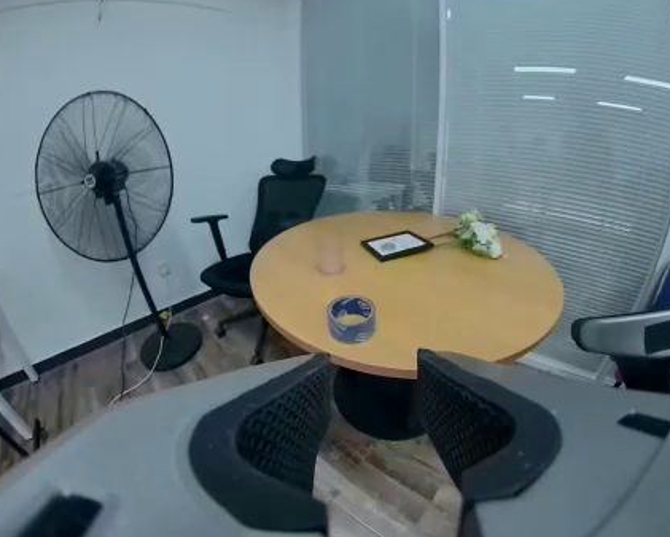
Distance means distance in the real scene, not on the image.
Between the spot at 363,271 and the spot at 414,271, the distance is fourteen centimetres.
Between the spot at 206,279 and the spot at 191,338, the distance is forty-eight centimetres.
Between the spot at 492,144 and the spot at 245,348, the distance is one hundred sixty-eight centimetres.
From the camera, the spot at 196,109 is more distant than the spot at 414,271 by fifty-nine centimetres.
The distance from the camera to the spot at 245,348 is one hundred forty centimetres.
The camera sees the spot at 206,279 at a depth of one hundred twenty-three centimetres.
